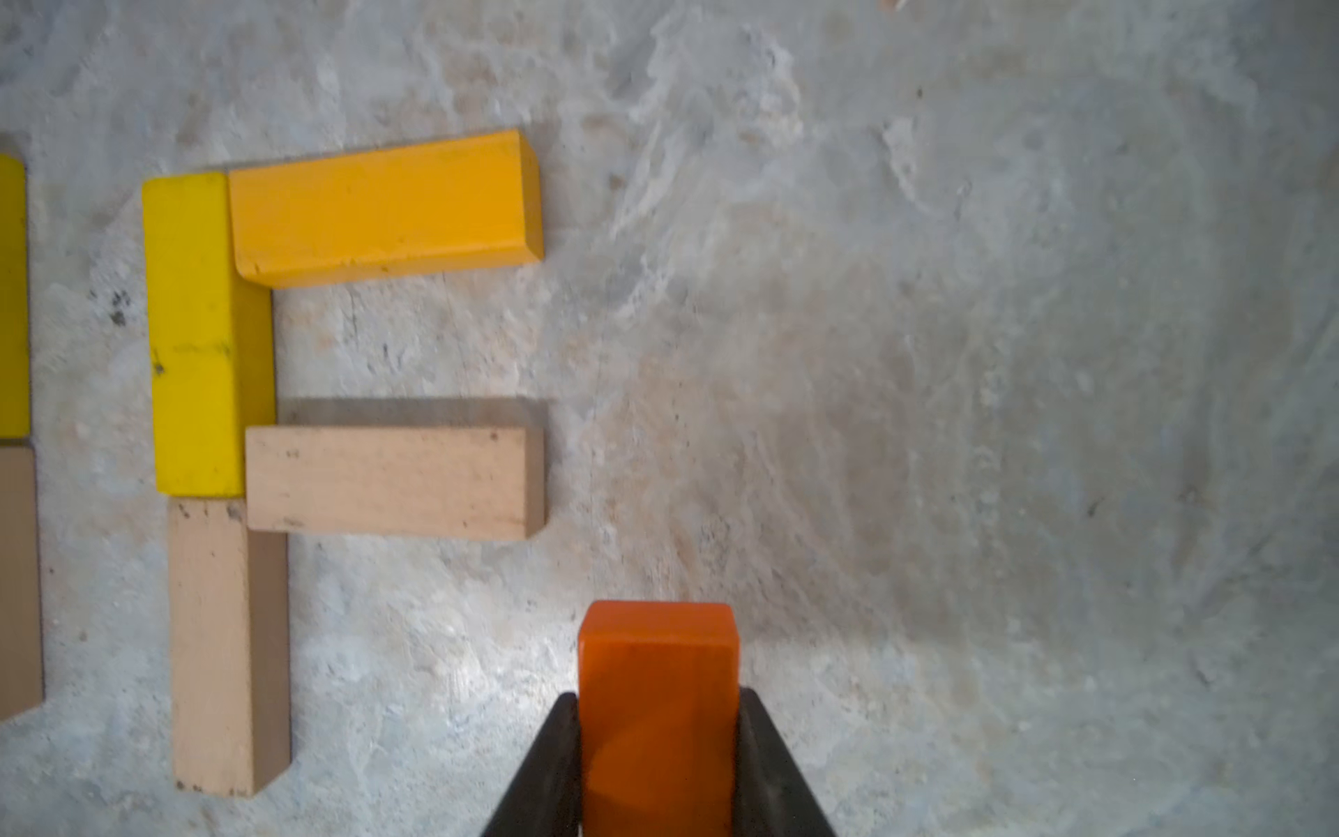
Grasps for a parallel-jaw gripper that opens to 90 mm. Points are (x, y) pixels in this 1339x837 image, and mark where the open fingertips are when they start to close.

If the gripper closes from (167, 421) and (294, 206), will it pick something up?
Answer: No

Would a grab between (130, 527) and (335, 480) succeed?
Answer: No

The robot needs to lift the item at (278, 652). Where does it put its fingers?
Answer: [[351, 392], [352, 560]]

